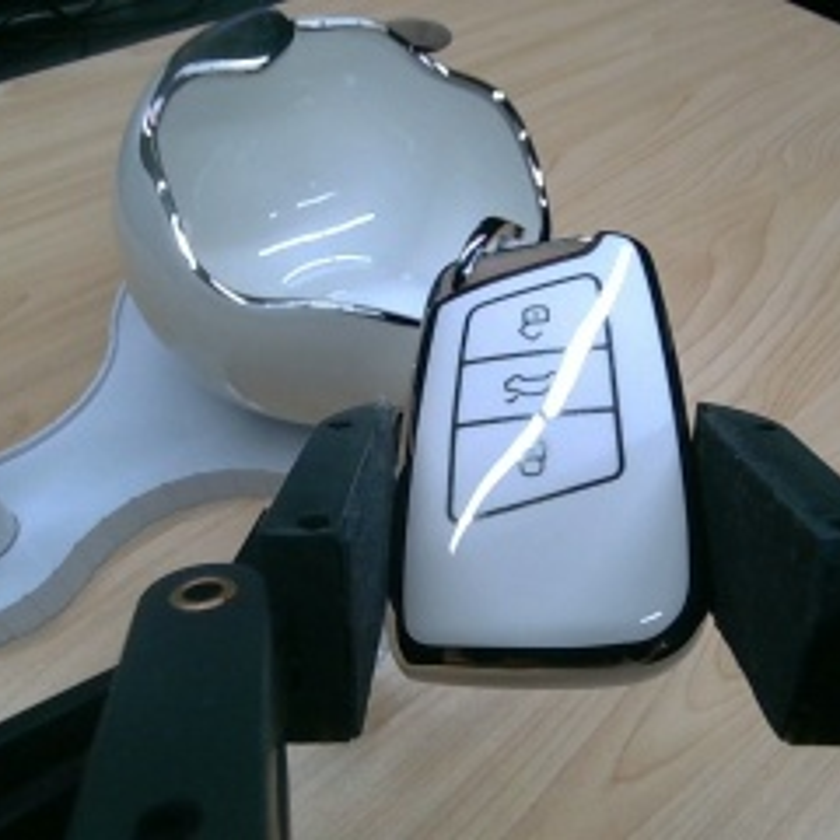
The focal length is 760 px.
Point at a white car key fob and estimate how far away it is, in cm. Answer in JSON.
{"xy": [544, 586], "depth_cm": 9.4}
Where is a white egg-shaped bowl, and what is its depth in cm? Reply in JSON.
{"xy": [323, 155], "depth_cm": 27.1}
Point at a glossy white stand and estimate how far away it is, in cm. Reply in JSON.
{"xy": [1, 533], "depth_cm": 22.2}
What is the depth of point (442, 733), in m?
0.212
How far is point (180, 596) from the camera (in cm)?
6.9
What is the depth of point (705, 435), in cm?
9.8
